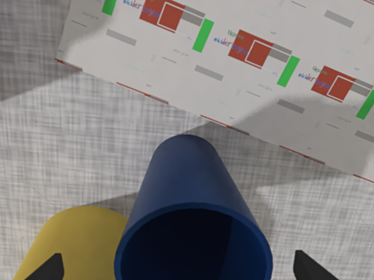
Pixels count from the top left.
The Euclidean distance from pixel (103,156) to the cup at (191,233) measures eighty-three millimetres.
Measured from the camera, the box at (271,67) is two hundred eight millimetres away.
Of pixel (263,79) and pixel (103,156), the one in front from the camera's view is pixel (263,79).
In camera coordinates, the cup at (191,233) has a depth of two hundred thirty-six millimetres.
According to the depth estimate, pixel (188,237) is two hundred thirty-four millimetres from the camera.
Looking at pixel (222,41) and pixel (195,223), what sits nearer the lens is pixel (222,41).
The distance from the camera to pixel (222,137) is two hundred fifty-nine millimetres.
